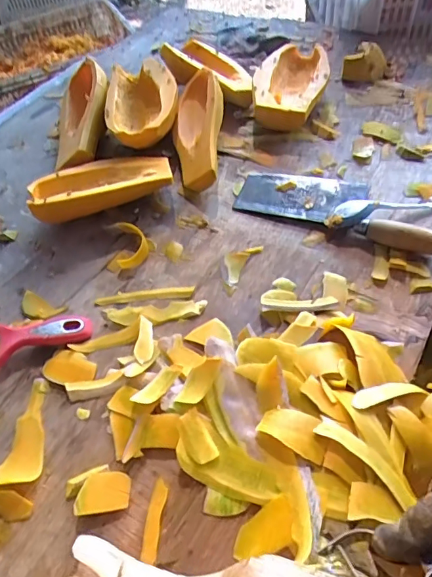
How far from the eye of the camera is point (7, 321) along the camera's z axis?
21.87 inches

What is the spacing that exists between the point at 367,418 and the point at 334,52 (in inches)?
26.62

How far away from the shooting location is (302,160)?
704mm

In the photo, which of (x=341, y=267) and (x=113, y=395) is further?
(x=341, y=267)

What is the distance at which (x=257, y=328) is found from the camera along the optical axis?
53.0 centimetres

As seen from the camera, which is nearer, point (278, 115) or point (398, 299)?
point (398, 299)

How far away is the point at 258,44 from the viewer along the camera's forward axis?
2.880ft

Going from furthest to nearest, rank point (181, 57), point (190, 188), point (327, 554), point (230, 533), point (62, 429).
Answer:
point (181, 57)
point (190, 188)
point (62, 429)
point (230, 533)
point (327, 554)

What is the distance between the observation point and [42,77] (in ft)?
3.757

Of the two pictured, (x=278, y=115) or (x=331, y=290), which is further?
(x=278, y=115)

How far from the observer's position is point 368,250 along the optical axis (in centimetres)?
58.1

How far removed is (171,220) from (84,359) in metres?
0.231

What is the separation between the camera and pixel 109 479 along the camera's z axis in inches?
16.90

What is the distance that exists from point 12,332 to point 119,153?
387 millimetres

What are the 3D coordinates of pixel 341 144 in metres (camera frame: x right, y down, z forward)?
(0.193, -0.220, 0.724)

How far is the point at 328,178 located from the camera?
669 mm

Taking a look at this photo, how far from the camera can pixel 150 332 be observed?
20.85 inches

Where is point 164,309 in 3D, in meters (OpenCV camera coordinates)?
(-0.060, 0.025, 0.550)

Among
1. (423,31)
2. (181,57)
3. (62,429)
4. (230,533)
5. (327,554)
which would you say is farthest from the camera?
(423,31)

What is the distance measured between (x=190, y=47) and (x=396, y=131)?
1.211 ft

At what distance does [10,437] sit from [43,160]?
18.07 inches

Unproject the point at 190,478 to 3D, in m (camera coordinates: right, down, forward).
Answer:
(-0.023, 0.173, 0.432)

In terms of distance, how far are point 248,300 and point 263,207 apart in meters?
0.147
